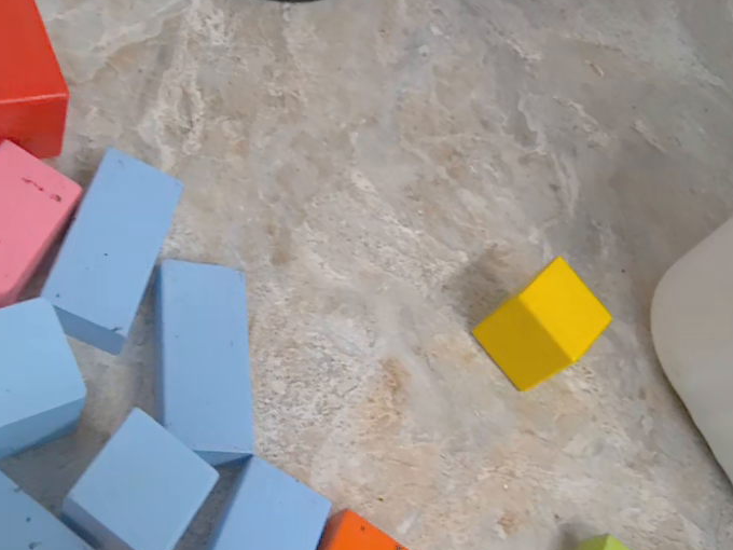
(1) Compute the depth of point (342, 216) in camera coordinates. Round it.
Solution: about 28 cm
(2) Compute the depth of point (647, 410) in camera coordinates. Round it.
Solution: about 31 cm
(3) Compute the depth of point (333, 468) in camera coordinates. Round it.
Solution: about 23 cm
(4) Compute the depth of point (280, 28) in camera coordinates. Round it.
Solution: about 31 cm
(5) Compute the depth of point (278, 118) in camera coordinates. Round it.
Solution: about 29 cm
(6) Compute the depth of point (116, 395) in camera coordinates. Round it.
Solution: about 21 cm
